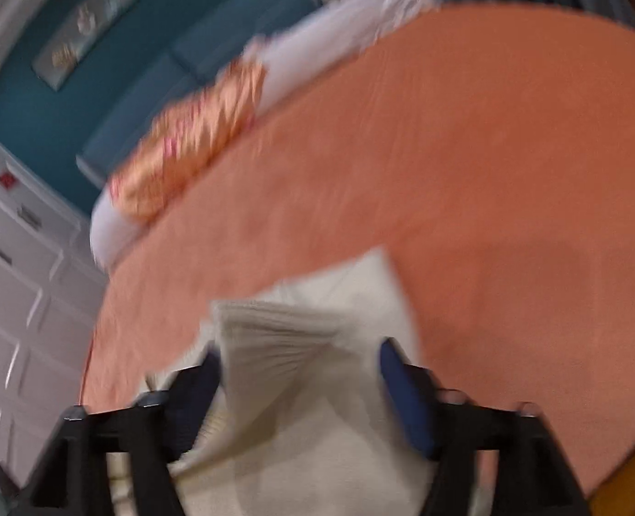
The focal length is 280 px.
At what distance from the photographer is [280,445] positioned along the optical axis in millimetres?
169

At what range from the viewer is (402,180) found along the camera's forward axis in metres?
0.270

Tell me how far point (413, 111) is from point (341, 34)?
592 millimetres

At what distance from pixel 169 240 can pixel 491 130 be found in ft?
2.321

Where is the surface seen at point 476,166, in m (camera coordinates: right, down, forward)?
(0.147, -0.085, 0.222)

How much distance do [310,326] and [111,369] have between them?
576 mm

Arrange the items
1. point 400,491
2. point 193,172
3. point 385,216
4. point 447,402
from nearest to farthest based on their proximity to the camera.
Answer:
point 447,402 → point 400,491 → point 385,216 → point 193,172

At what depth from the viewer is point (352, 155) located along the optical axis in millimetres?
354

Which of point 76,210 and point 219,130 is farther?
point 76,210

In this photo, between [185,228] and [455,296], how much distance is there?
23.68 inches

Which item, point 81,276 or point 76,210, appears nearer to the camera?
point 81,276

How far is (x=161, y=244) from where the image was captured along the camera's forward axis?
681 mm

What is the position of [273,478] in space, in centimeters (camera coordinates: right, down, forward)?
(-2.9, 15.6, 15.4)

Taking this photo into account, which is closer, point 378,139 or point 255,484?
point 255,484

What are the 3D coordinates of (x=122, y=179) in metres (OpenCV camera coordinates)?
(-0.713, -0.299, 0.835)

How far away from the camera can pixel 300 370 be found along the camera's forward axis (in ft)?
0.625

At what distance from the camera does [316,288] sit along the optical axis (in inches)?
9.55

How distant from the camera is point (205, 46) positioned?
1.207 metres

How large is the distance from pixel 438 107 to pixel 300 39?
61.0cm

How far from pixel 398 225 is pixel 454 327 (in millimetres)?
108

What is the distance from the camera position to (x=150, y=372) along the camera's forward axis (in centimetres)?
35.4

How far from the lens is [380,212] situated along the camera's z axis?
264mm

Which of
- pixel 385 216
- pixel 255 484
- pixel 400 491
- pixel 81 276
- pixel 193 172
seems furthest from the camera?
pixel 81 276
